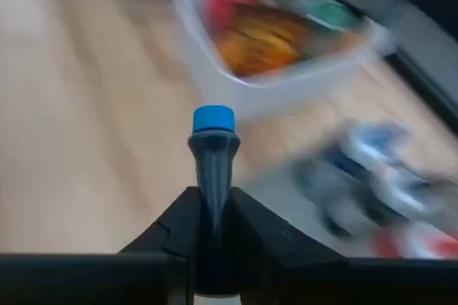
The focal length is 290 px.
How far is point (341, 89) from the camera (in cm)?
36.9
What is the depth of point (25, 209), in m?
0.254
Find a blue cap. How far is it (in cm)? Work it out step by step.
Pixel: (213, 117)
Endpoints: (193, 118), (233, 118)
Apparent size = 233 − 193 = 40 px
Real size ≈ 1.5 cm
Depth = focal length × real size ÷ apparent size = 290 × 1.5 ÷ 40 = 10.9 cm
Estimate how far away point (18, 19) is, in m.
0.358
